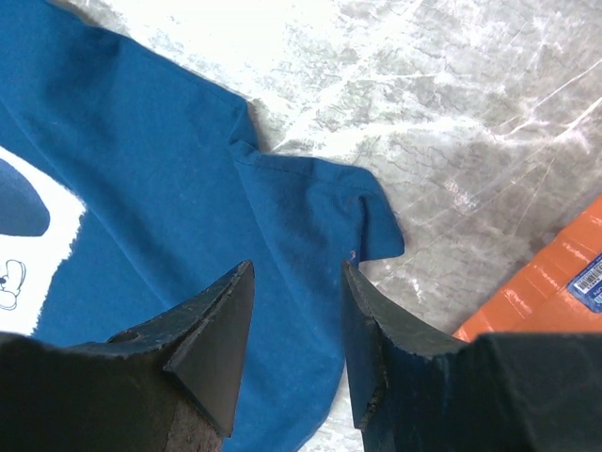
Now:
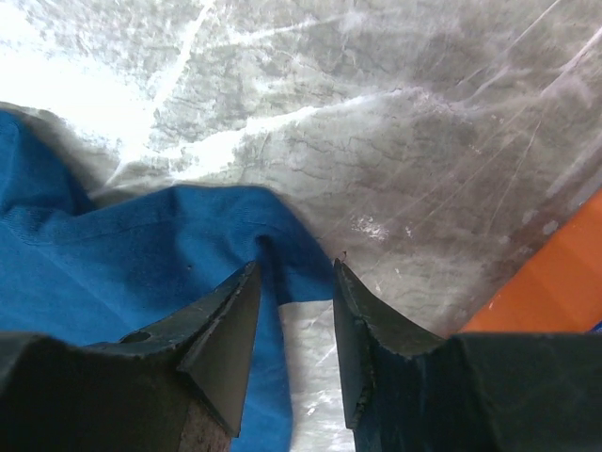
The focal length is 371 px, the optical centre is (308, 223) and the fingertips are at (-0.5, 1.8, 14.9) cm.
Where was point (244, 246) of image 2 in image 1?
[348, 204]
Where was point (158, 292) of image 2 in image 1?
[292, 218]
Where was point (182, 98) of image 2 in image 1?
[335, 105]
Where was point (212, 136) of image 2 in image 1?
[345, 130]
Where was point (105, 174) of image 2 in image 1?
[274, 143]
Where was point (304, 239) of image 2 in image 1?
[386, 212]
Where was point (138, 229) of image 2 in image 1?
[293, 173]
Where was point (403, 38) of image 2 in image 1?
[470, 92]
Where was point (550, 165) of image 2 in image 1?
[562, 190]
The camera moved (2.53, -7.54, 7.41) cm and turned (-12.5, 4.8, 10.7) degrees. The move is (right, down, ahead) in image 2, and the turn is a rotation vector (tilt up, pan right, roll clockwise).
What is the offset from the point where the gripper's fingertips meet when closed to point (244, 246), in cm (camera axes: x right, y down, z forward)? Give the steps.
In image 1: (348, 204)
Lens distortion: small
Corrected for the turn = (348, 204) rotated by (12.5, -4.8, -10.7) degrees = (306, 117)
Shift in y = 117 - 246 = -129 px
Pixels from centre = 117 - 223 = -106 px
Depth = (focal length * move down - pixels from centre * move ahead) / shift = (371 * (-7.54) - (-106) * 7.41) / (-129) = (-2797.34 - (-785.46)) / (-129) = -2011.88 / (-129) = 15.6 cm
Right of the camera = (x - centre x) * depth / focal length = (244 - 308) * 15.6 / 371 = -2.7 cm
Down from the camera = (y - centre y) * depth / focal length = (246 - 223) * 15.6 / 371 = 1.0 cm
Offset = (right, down, depth) - fingertips = (-2.7, 1.0, 15.6) - (-0.5, 1.8, 14.9) = (-2.2, -0.8, 0.7) cm
Between the fingers? maybe
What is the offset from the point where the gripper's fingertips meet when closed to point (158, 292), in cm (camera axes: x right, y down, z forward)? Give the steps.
In image 1: (292, 218)
Lens distortion: small
Corrected for the turn = (292, 218) rotated by (12.5, -4.8, -10.7) degrees = (251, 142)
Shift in y = 142 - 292 = -150 px
Pixels from centre = 142 - 223 = -81 px
Depth = (focal length * move down - pixels from centre * move ahead) / shift = (371 * (-7.54) - (-81) * 7.41) / (-150) = (-2797.34 - (-600.21)) / (-150) = -2197.13 / (-150) = 14.6 cm
Right of the camera = (x - centre x) * depth / focal length = (158 - 308) * 14.6 / 371 = -5.9 cm
Down from the camera = (y - centre y) * depth / focal length = (292 - 223) * 14.6 / 371 = 2.7 cm
Offset = (right, down, depth) - fingertips = (-5.9, 2.7, 14.6) - (-0.5, 1.8, 14.9) = (-5.4, 0.9, -0.3) cm
Between the fingers? no
